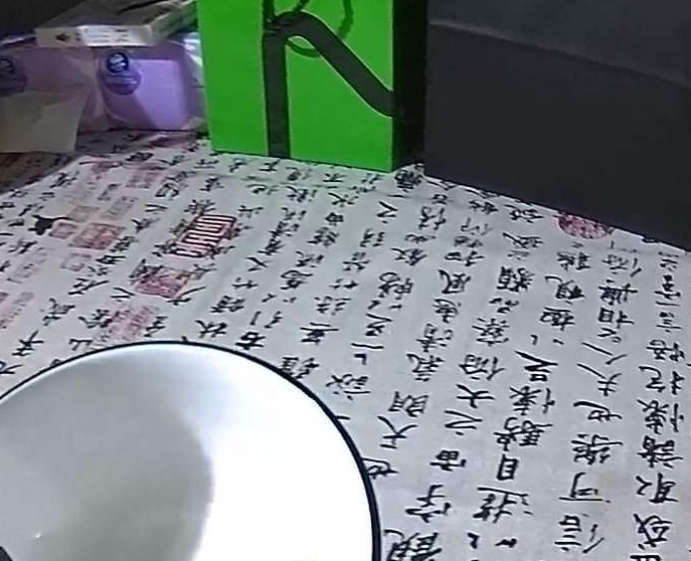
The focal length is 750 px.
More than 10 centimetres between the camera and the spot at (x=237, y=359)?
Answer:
Yes
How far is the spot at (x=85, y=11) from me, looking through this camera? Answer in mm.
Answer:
About 685 millimetres.
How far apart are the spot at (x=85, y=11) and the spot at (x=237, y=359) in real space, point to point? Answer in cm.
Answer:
About 63.8 centimetres.
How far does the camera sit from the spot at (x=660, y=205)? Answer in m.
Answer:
Approximately 0.524 metres.
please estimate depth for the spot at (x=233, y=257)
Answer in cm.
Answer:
Estimated at 53.0 centimetres.
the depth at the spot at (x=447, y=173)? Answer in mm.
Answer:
The depth is 609 millimetres.
